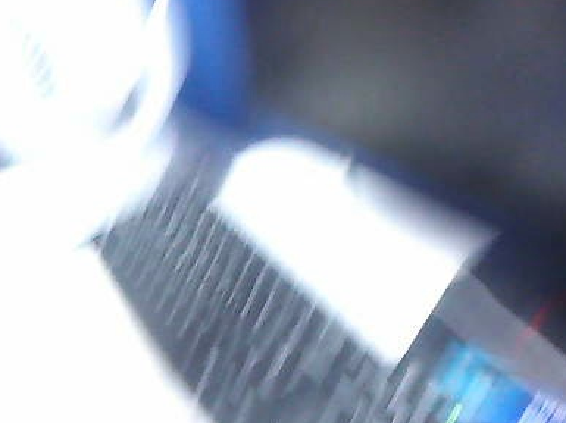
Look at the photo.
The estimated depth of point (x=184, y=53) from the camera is 0.72 m.
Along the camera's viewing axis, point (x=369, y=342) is 0.49 m out.
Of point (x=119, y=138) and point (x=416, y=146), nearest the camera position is point (x=416, y=146).
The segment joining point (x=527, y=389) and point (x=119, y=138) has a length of 0.44 m.
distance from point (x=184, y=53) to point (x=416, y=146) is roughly 0.37 m
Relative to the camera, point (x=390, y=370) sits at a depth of 0.47 m.
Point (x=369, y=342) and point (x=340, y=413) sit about 0.06 m from each other.
